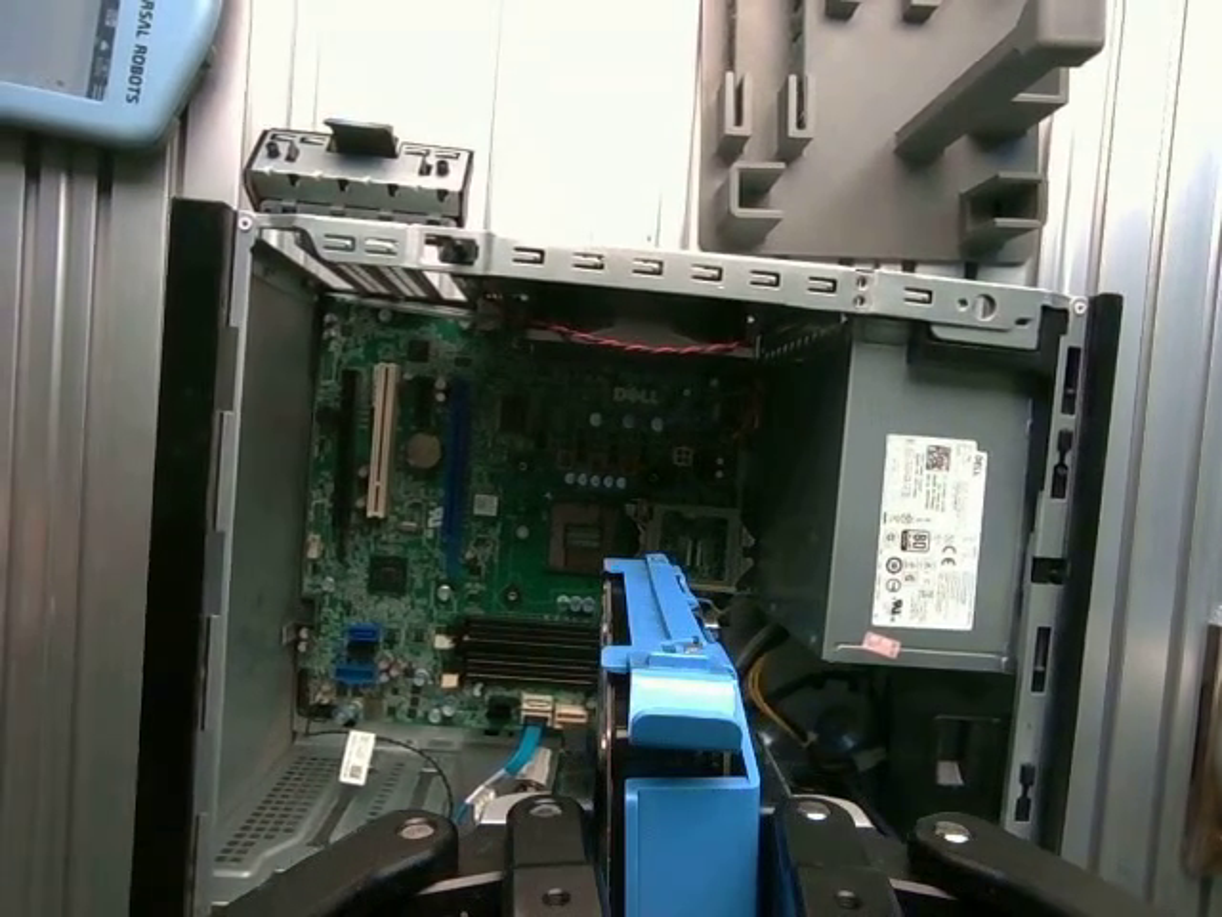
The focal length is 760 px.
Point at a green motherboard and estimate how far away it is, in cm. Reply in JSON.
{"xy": [489, 459], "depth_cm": 42.9}
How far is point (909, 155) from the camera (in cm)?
44.7
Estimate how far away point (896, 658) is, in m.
0.305
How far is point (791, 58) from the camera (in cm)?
43.4
